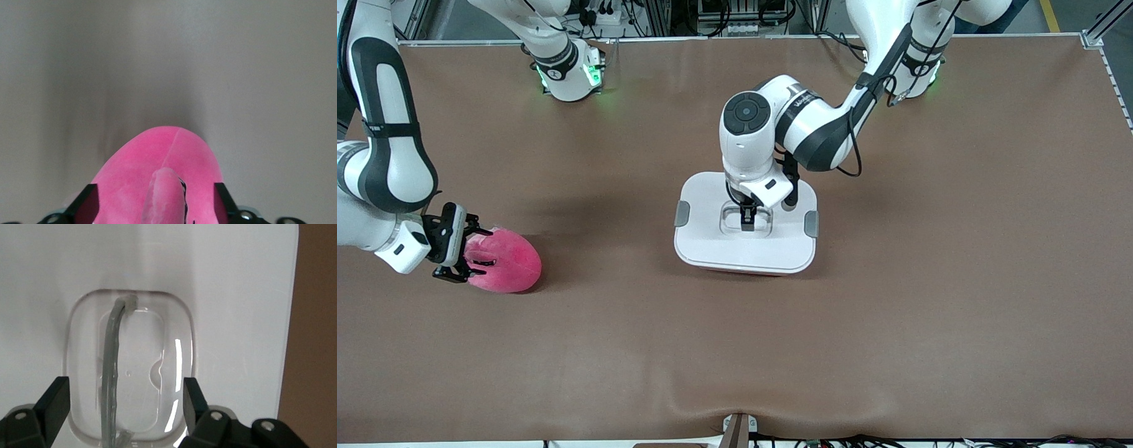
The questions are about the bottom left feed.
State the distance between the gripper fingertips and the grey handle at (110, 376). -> About 1.1 inches.
